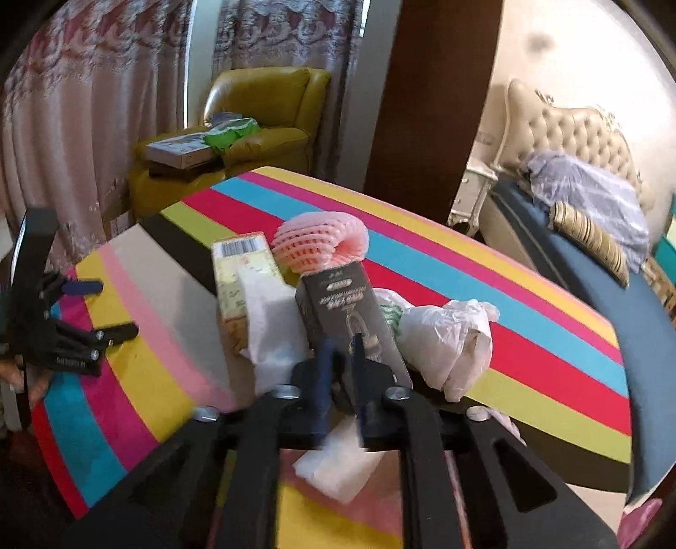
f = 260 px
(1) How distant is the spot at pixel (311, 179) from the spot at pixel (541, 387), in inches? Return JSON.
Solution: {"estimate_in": 19.5}
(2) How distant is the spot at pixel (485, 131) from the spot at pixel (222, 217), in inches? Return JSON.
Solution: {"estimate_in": 74.4}
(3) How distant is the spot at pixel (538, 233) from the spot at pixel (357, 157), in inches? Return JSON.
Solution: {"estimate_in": 44.2}
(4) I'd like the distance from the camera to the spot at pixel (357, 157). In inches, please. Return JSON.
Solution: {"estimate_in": 58.1}
